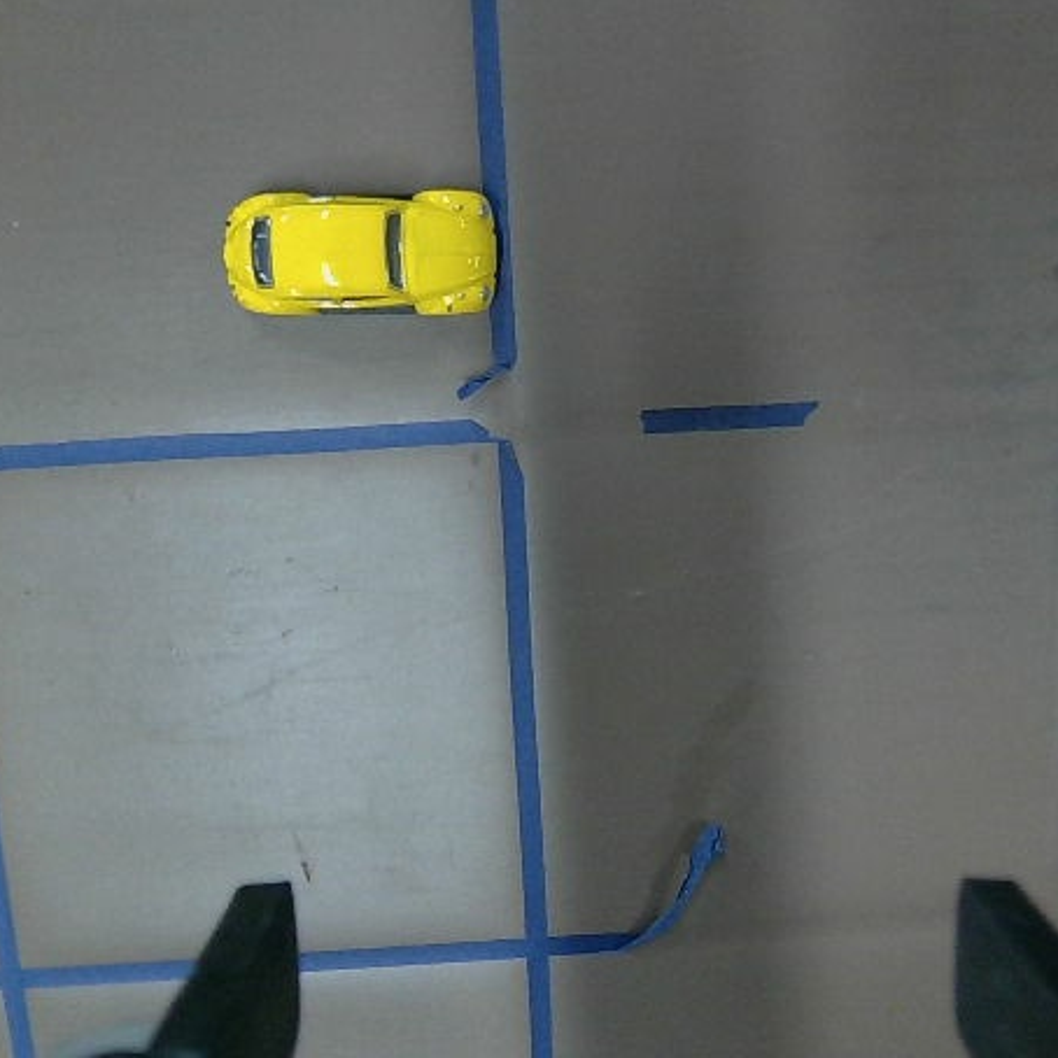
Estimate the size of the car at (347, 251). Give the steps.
Real size: about 10.6 cm
Edge pixels: (224, 251), (495, 251)
Size in the image = 495 - 224 = 271 px
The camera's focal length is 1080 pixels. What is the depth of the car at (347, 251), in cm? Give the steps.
Distance = focal length * real size / size in the image = 1080 * 10.6 / 271 = 42.2 cm
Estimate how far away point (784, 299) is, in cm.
45.3
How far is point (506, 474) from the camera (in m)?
0.464
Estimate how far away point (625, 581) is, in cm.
47.4
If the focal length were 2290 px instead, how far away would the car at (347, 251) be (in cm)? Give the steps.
Distance = focal length * real size / size in the image = 2290 * 10.6 / 271 = 89.6 cm
